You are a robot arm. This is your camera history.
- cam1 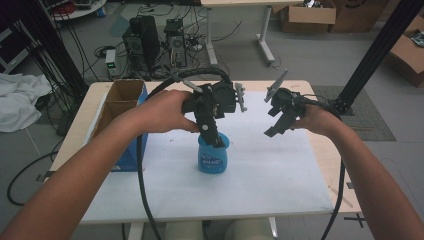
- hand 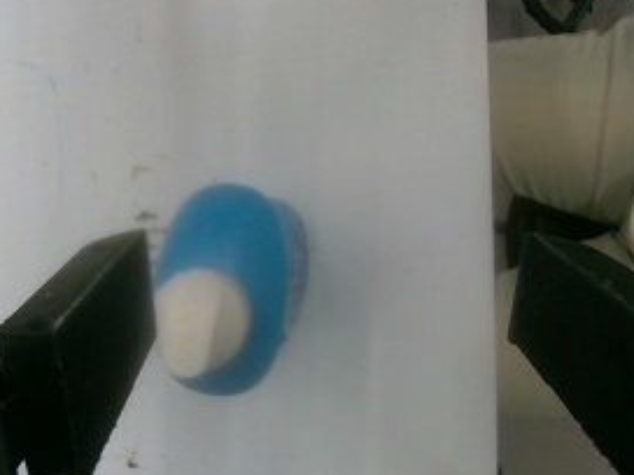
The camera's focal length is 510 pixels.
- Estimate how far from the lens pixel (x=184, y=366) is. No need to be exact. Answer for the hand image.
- around 15 cm
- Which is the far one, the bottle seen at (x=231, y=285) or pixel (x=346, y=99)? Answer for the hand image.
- pixel (x=346, y=99)
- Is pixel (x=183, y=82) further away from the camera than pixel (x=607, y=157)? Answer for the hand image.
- no
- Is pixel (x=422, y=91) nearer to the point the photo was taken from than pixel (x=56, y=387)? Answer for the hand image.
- no
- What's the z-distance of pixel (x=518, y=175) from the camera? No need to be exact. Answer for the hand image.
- around 50 cm
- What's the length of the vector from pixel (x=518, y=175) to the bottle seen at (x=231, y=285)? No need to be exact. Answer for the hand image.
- around 41 cm
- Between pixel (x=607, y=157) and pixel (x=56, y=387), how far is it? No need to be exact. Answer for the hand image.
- around 51 cm
